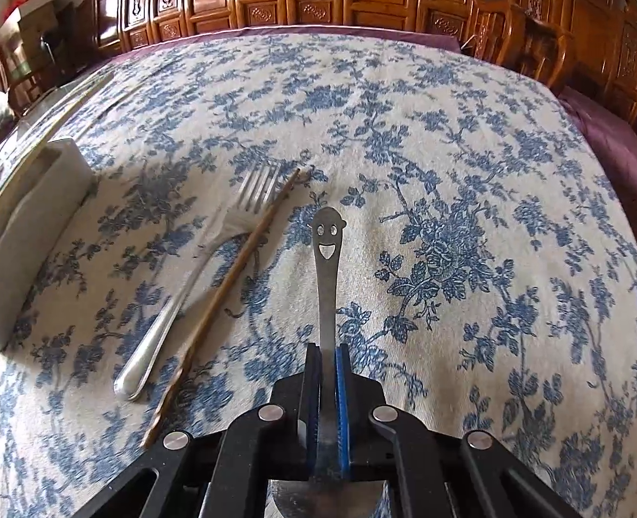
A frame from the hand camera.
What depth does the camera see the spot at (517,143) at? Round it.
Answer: 10 inches
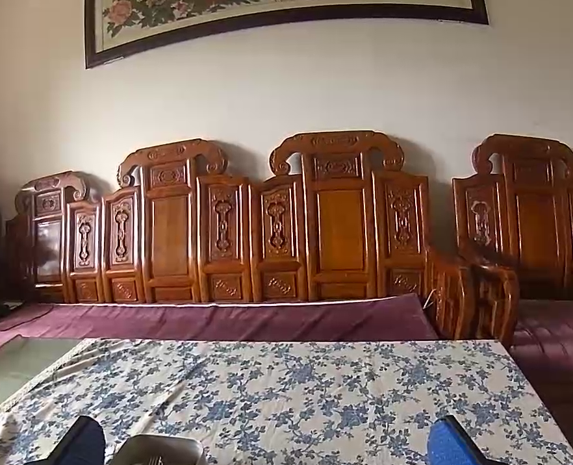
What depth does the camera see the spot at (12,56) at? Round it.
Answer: 69 inches
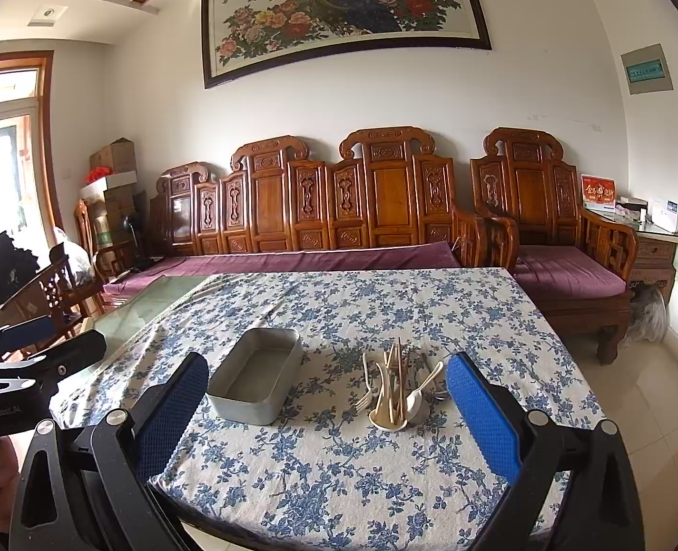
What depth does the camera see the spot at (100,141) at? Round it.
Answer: 71 inches
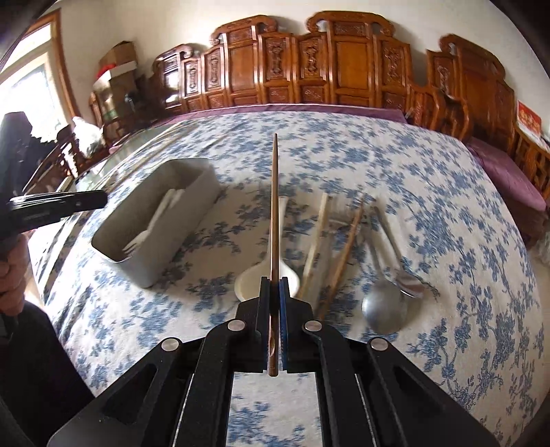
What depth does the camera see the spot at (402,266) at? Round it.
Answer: 8 inches
